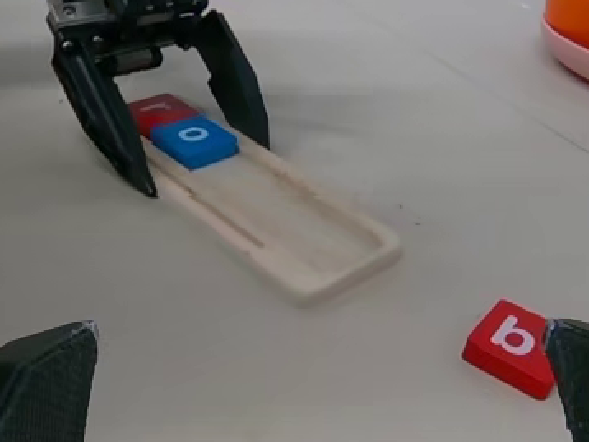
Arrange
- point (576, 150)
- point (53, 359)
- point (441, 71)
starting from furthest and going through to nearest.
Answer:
point (441, 71) → point (576, 150) → point (53, 359)

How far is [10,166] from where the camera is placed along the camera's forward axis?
29.0cm

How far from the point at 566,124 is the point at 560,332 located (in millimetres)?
316

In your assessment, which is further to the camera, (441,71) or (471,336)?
(441,71)

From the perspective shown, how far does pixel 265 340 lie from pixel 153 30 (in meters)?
0.18

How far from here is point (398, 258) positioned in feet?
0.85

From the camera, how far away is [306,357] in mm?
208

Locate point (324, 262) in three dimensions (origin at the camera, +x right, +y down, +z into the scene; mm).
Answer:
(12, 16, 250)

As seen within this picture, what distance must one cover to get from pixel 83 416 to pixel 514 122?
0.34 metres

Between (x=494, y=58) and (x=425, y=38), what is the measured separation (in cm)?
5.5

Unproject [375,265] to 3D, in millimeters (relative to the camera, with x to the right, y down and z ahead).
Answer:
(31, 18, 253)

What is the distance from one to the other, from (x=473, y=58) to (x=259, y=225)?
0.27 metres

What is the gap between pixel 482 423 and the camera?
192mm

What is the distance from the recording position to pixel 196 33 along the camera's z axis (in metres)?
0.33

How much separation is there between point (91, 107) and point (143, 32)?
52 mm

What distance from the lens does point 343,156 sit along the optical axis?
32.6 centimetres

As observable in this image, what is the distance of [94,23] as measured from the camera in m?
0.29

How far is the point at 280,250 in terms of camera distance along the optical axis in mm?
253

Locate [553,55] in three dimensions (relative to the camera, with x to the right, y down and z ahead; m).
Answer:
(0.184, -0.117, 0.480)

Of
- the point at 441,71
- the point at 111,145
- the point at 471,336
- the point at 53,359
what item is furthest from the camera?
the point at 441,71

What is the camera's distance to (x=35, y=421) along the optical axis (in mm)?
73

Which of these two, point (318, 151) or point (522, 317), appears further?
point (318, 151)
